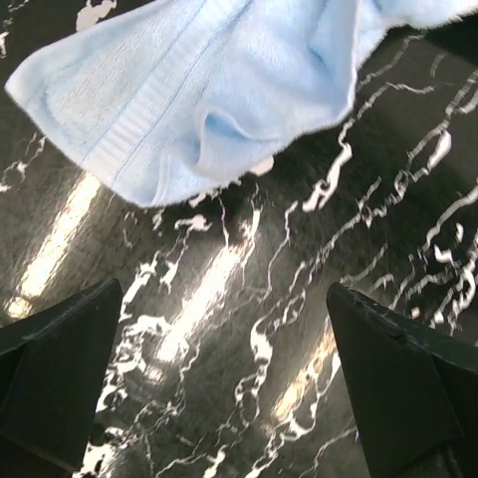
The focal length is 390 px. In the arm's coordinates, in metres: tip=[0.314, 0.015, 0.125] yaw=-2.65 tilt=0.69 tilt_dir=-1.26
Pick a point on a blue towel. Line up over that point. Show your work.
Blue towel: at (171, 97)
Spot straight below the gripper: (201, 238)
Offset right in the picture ≈ -0.019 m
Offset up in the picture ≈ 0.088 m
Picture right, in the arm's axes = (cos(yaw), sin(yaw)) = (cos(-2.65), sin(-2.65)) = (-0.882, -0.472)
Picture up, in the arm's axes = (-sin(yaw), cos(yaw)) = (0.472, -0.882)
Move = offset right × picture right + offset up × picture up = -0.019 × (-0.882, -0.472) + 0.088 × (0.472, -0.882) = (0.058, -0.069) m
New position = tip + move = (0.314, 0.015) + (0.058, -0.069) = (0.372, -0.054) m
Distance to move = √(0.058² + (-0.069)²) = 0.090 m
Already lined up (within 0.02 m)? 0.090 ≥ 0.02, so no
